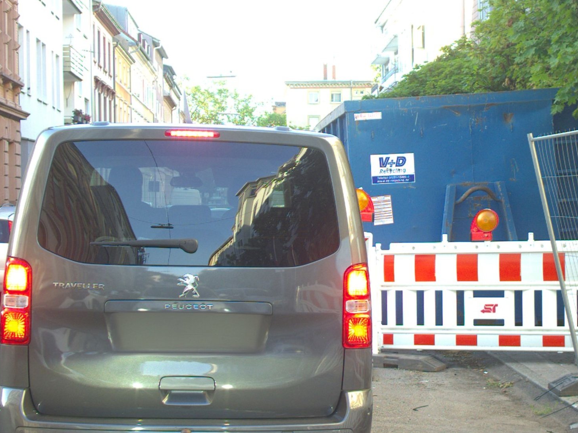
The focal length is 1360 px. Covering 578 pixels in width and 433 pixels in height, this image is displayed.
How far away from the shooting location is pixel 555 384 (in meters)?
11.4

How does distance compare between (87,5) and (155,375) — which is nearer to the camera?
(155,375)

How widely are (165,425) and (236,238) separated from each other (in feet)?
3.03

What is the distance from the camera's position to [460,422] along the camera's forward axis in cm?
961

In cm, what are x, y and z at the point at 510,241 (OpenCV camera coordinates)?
(227, 26, 1390)

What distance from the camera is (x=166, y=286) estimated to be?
630 cm

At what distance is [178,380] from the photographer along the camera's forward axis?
6.32 meters

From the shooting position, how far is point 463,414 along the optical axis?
996 centimetres

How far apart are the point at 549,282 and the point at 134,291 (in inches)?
256

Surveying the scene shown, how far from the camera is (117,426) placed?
6302 millimetres

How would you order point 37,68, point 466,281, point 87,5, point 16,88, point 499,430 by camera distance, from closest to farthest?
point 499,430 → point 466,281 → point 16,88 → point 37,68 → point 87,5

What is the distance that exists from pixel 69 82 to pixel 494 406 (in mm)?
41997

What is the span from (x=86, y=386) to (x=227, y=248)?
907 millimetres

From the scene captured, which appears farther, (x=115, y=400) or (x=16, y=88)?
(x=16, y=88)

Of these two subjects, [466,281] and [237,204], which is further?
[466,281]

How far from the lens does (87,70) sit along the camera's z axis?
53.2 m

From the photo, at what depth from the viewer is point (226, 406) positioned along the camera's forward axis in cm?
633

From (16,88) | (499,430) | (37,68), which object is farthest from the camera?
(37,68)

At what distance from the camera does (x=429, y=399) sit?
35.0ft

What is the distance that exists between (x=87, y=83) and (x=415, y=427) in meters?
48.2

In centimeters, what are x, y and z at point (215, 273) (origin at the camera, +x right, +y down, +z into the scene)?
(-34, 26, 637)

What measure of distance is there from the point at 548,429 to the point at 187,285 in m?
3.94

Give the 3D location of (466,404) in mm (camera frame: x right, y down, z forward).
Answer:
(1364, 1437, 10425)
